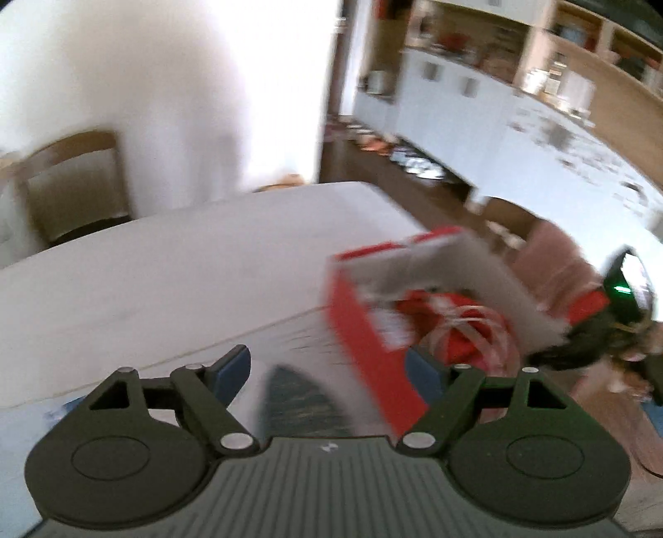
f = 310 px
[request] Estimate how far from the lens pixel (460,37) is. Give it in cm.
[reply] Approx. 177.5 cm.
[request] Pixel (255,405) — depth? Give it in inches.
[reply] Approx. 12.5 in.
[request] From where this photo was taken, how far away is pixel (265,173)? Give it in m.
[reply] Approx. 1.335 m.
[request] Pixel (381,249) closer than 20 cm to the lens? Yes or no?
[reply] No.
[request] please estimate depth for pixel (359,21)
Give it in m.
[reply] Approx. 2.120 m.
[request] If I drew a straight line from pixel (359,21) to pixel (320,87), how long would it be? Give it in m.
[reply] Approx. 1.835 m.
